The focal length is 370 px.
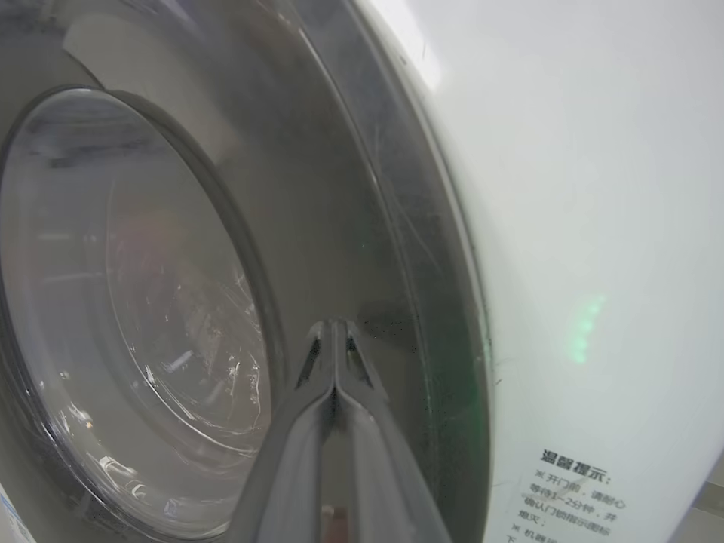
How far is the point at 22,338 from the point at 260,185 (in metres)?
0.272

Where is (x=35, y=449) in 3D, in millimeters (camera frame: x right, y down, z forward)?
(-262, 144, 262)

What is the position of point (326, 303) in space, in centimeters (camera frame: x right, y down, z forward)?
(-1.3, 1.1, 13.3)

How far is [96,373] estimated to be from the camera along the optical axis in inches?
10.73

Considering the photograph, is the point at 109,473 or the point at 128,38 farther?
the point at 109,473

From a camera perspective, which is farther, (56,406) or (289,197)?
(56,406)

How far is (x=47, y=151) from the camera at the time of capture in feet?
0.629

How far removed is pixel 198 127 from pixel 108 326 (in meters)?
0.220

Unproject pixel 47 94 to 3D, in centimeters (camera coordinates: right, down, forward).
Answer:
(-15.7, -8.9, 16.3)

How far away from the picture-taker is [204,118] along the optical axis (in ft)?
0.421

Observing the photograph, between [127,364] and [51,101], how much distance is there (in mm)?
199

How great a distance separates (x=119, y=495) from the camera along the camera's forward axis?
10.28 inches

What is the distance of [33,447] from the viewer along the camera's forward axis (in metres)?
0.262

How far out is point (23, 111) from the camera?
6.80 inches

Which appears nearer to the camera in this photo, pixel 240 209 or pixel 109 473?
pixel 240 209

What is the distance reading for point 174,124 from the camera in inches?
5.33

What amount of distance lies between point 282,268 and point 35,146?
0.181 metres

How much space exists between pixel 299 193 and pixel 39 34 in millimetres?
146

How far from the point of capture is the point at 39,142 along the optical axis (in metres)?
0.188

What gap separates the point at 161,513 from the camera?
0.830 feet

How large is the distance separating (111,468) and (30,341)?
0.389 feet
